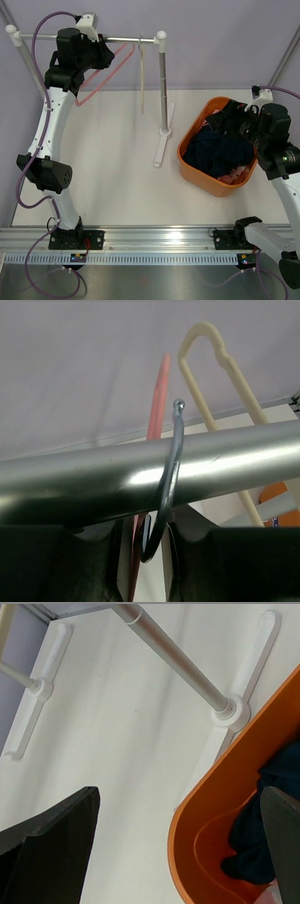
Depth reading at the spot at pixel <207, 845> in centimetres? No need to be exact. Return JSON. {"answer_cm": 38}
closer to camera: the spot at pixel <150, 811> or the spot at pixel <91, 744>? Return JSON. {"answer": "spot at pixel <150, 811>"}
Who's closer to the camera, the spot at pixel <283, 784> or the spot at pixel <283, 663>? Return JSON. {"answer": "spot at pixel <283, 784>"}
